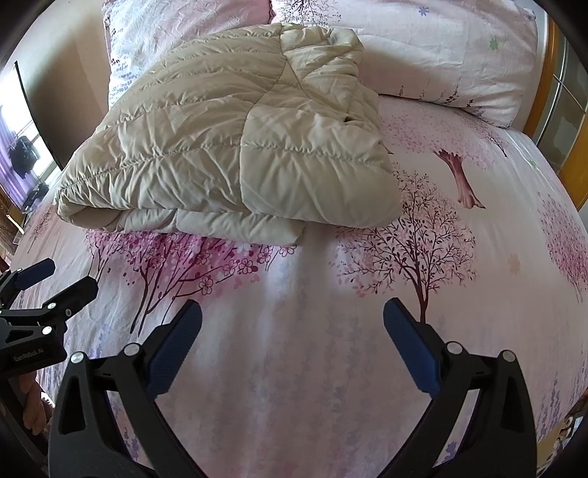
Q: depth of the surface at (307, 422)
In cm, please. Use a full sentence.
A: The photo places the surface at (307, 422) at a depth of 8.4 cm.
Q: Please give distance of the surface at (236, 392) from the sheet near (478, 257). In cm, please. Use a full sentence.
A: The actual distance between the surface at (236, 392) and the sheet near (478, 257) is close to 19.6 cm.
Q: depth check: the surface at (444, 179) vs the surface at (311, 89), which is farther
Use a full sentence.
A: Comparing the surface at (444, 179) with the surface at (311, 89), the object at greater depth is the surface at (444, 179).
